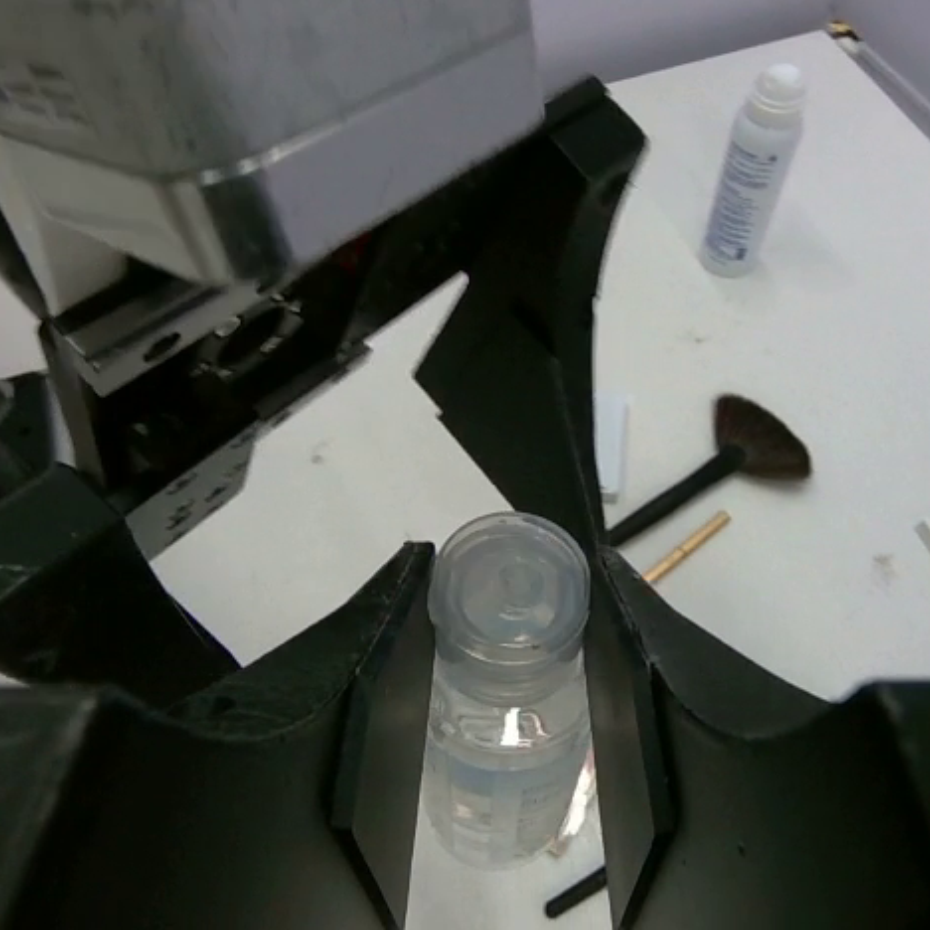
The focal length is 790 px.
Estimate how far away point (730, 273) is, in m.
0.58
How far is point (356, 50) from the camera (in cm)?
6.3
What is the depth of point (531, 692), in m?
0.13
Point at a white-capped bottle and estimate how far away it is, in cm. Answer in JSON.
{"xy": [768, 124], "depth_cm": 47.0}
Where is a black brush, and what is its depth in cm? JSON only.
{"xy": [760, 448], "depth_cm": 49.3}
